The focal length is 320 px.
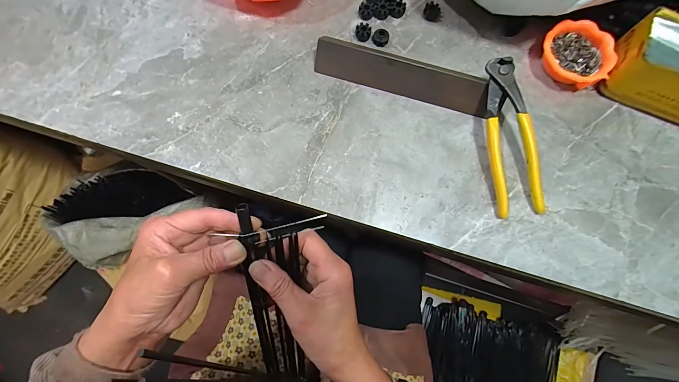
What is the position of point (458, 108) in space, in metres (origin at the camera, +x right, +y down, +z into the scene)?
(0.138, -0.096, 0.366)

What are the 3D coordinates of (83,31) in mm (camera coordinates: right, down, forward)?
(-315, -196, 385)

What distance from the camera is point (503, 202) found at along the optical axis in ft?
1.079

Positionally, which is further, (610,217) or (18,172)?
(18,172)

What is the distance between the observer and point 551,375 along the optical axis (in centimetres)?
102.5

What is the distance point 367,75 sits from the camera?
36.9 centimetres

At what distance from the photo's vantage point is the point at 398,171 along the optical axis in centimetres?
34.7

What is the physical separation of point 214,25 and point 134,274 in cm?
30.7

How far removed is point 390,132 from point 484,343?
2.988 feet

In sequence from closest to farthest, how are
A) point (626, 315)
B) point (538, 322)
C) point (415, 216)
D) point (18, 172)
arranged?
point (415, 216) < point (626, 315) < point (18, 172) < point (538, 322)

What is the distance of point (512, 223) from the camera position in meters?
0.337

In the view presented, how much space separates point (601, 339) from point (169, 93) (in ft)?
3.688

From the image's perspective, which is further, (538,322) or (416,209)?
(538,322)

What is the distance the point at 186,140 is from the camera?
1.154 ft

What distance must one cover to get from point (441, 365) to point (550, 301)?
38.4cm

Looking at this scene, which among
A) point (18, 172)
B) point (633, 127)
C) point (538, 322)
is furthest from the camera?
point (538, 322)

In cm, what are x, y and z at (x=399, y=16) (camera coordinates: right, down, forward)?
(7.5, -21.8, 39.4)

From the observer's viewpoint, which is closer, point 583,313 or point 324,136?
point 324,136

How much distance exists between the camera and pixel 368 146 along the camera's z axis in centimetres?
35.3

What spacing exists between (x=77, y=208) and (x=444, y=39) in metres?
0.684

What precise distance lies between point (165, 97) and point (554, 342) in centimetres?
126.9

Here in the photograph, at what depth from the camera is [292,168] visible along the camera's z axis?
13.58 inches

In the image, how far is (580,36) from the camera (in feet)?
1.247
